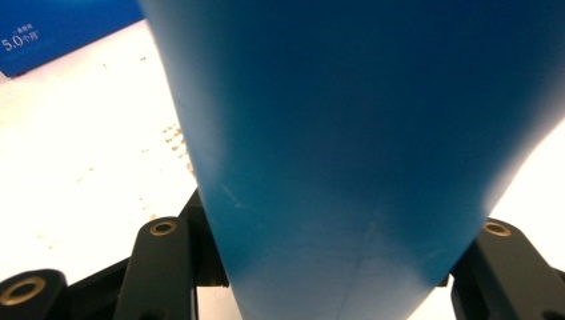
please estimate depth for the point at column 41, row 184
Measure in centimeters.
22.5
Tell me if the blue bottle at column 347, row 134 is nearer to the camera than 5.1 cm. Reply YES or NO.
YES
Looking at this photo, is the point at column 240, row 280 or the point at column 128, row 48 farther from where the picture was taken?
point at column 128, row 48
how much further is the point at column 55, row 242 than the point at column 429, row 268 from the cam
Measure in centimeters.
13.0
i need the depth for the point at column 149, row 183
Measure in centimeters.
21.8
